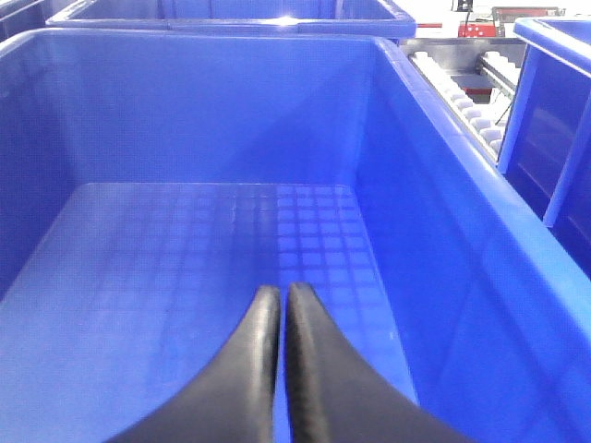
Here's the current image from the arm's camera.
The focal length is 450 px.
Which is the closer of the two, pixel [419, 94] or pixel [140, 112]?
A. pixel [419, 94] B. pixel [140, 112]

A

Which is the closer of the two, pixel [244, 77] or pixel [200, 290]?
A. pixel [200, 290] B. pixel [244, 77]

A

Which is the closer of the two, pixel [119, 299] or pixel [484, 169]?
A. pixel [119, 299] B. pixel [484, 169]

B

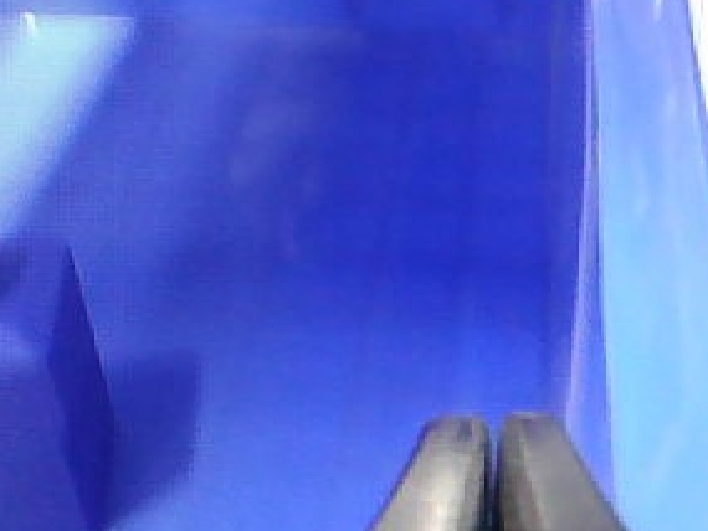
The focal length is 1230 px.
Which is the closer of the two, pixel [560, 440] or pixel [331, 202]?
A. pixel [560, 440] B. pixel [331, 202]

A

Which is the closer of the two, pixel [426, 485] or pixel [438, 18]?
A. pixel [438, 18] B. pixel [426, 485]

B

Which is the closer of the two, pixel [607, 308] or pixel [373, 378]?
A. pixel [607, 308] B. pixel [373, 378]

A

